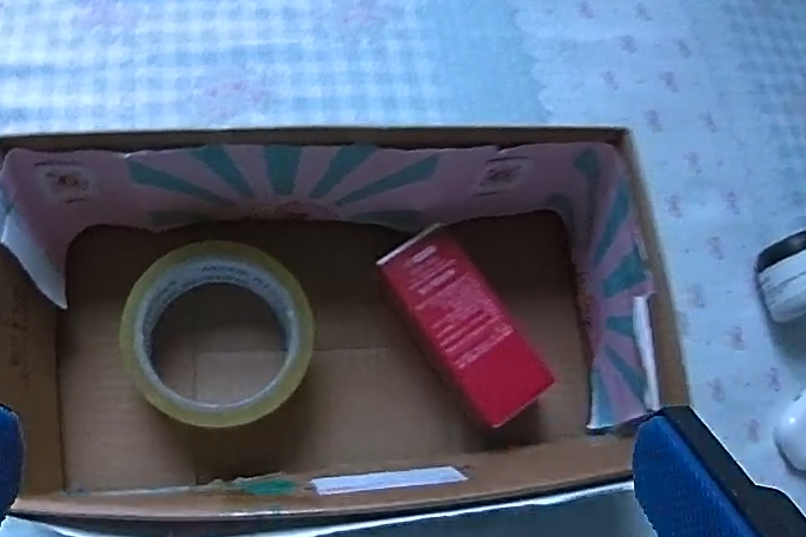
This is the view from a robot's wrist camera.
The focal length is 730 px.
Suppose a fan blew on the black-lidded jar from the side that faces the centre of the picture. Which way would it get pushed, right or left?
Right.
Suppose the robot is aiming for the black-lidded jar but is positioned above the yellow tape roll by mistake. To fix this, should it move left or right?
Right.
